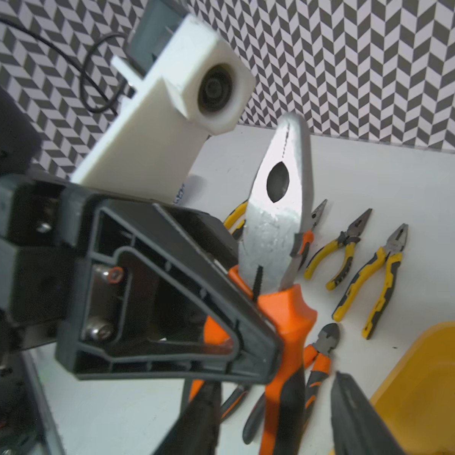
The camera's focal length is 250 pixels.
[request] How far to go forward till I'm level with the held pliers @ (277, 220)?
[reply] 0.016 m.
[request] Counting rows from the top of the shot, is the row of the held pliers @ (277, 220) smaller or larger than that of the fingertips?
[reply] Smaller.
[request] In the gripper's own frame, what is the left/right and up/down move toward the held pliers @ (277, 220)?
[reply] Right by 0.005 m, up by 0.054 m.
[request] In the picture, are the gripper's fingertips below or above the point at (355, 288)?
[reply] Below.
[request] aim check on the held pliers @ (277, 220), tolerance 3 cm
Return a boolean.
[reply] False
